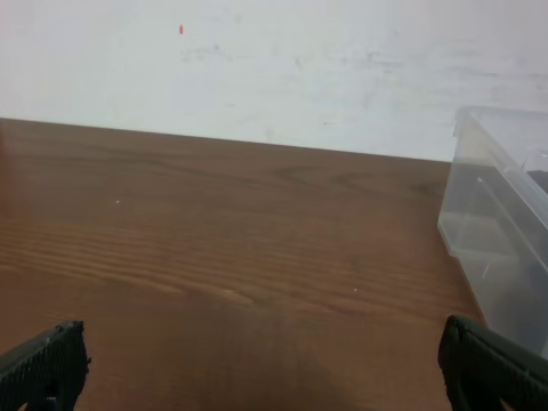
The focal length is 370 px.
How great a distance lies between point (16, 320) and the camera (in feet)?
0.932

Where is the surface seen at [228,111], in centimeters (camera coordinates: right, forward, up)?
(-7.4, 59.6, 15.2)

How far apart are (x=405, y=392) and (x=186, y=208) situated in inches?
11.57

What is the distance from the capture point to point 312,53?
1.767ft

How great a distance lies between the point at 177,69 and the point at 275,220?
30.5 cm

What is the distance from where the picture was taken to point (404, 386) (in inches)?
10.56

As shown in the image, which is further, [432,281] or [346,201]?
[346,201]

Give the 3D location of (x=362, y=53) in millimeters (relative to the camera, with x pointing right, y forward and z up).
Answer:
(125, 534, 217)

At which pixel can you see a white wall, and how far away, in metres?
[287,57], 0.545 metres

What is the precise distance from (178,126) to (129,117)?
0.086 meters

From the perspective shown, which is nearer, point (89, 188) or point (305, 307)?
point (305, 307)

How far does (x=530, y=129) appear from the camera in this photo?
15.73 inches

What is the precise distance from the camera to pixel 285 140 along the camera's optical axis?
2.015ft

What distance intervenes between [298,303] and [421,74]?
0.398 meters

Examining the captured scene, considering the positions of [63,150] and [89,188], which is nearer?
[89,188]

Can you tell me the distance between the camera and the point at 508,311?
0.283 metres

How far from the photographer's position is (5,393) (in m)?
0.064

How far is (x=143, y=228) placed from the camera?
15.67 inches
